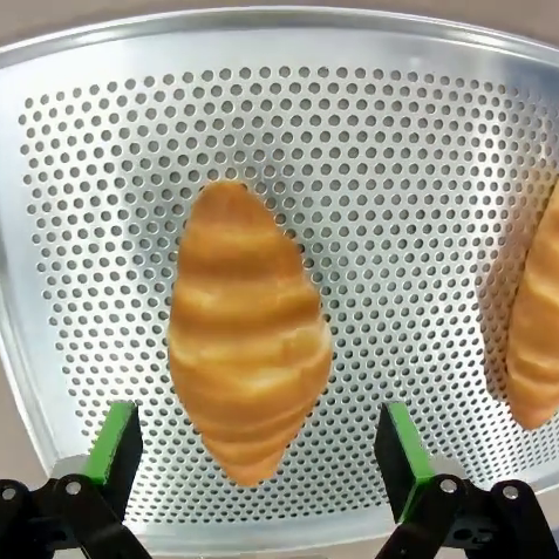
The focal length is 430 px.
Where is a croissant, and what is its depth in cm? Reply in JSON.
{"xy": [249, 334], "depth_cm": 15.5}
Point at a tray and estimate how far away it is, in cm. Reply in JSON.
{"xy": [38, 234], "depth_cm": 17.9}
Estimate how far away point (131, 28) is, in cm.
14.7
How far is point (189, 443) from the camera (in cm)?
22.5
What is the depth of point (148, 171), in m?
0.17
